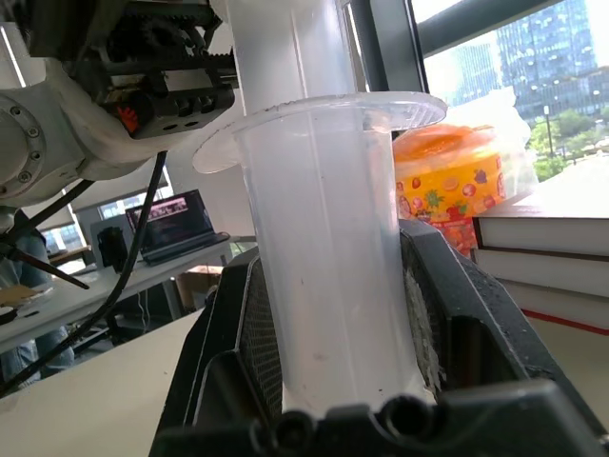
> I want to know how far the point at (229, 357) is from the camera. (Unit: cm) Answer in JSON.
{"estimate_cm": 6.1}
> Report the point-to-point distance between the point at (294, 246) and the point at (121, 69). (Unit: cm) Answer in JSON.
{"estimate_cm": 10.7}
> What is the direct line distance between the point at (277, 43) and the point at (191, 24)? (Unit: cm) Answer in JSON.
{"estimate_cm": 9.1}
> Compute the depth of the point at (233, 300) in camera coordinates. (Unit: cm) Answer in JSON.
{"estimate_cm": 7.4}
